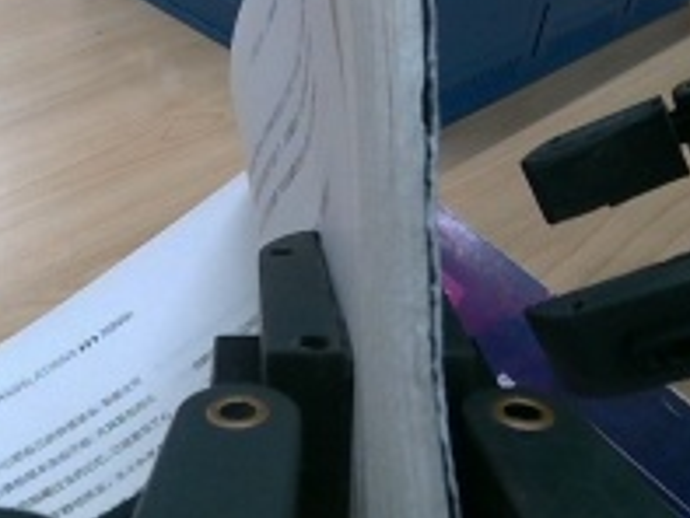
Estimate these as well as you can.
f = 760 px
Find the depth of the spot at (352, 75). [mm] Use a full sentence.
The spot at (352, 75) appears at a camera distance of 76 millimetres.
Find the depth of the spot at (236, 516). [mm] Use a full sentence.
The spot at (236, 516) appears at a camera distance of 59 millimetres.
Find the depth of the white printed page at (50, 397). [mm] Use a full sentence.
The white printed page at (50, 397) appears at a camera distance of 205 millimetres.
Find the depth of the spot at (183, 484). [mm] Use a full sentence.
The spot at (183, 484) appears at a camera distance of 62 millimetres.
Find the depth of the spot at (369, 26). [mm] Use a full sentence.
The spot at (369, 26) appears at a camera distance of 71 millimetres.
